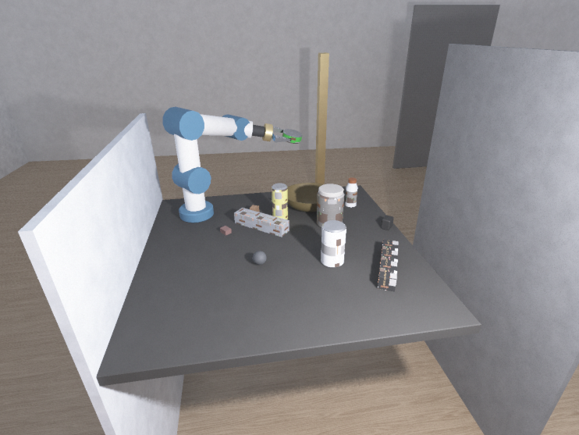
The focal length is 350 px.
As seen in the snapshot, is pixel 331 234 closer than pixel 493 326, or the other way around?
pixel 331 234

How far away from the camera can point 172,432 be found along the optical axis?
1268 millimetres

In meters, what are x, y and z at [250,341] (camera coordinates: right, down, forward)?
(-0.084, 0.270, 0.768)

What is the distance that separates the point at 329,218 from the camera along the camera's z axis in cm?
116.8

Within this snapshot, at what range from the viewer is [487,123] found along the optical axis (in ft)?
3.807

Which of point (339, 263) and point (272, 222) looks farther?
point (272, 222)

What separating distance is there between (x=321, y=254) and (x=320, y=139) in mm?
1953

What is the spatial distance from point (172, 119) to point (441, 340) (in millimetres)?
1412

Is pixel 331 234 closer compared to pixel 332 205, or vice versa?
pixel 331 234

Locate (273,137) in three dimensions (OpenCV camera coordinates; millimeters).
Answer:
(-66, -327, 1453)

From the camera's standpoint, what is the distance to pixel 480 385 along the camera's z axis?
1.309 meters

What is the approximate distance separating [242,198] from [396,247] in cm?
66.0

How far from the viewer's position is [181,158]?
1163mm

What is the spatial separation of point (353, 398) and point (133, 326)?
3.319 ft

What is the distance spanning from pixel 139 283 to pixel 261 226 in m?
0.413

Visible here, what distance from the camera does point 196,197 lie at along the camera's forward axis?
1231 mm

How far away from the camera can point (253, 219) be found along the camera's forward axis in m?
1.186

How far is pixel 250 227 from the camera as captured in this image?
1.211 meters

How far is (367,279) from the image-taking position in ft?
3.134

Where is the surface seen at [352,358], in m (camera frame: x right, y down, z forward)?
(0.288, 0.648, 1.621)

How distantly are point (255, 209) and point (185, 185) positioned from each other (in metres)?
0.258
